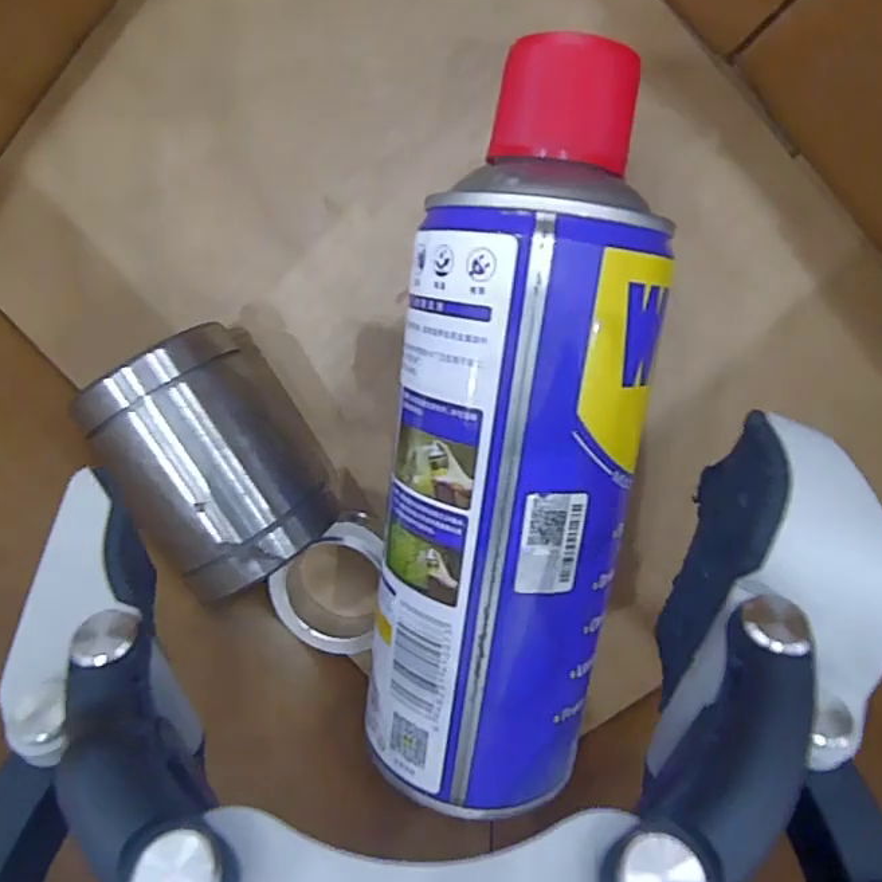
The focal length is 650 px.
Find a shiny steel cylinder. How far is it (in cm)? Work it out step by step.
Position in the image: (215, 462)
Edges: (146, 352), (277, 567)
Size in pixels = sqrt((277 - 146)^2 + (567 - 352)^2) = 252 px
Real size ≈ 6.9 cm
Distance = focal length * real size / size in pixels = 650 * 6.9 / 252 = 17.8 cm
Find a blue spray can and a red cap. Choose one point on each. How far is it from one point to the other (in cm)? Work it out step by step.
Blue spray can: pixel (543, 265), depth ≈ 13.1 cm
Red cap: pixel (567, 97), depth ≈ 13.6 cm
Gap in the image plane ≈ 3.8 cm
Depth gap = 13.6 - 13.1 = 0.5 cm
Straight-line distance = sqrt(gap in the image plane^2 + depth gap^2) = sqrt(3.8^2 + 0.5^2) = 3.8 cm
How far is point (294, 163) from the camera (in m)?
0.195
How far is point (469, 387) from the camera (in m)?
0.141
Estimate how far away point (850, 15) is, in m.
0.128
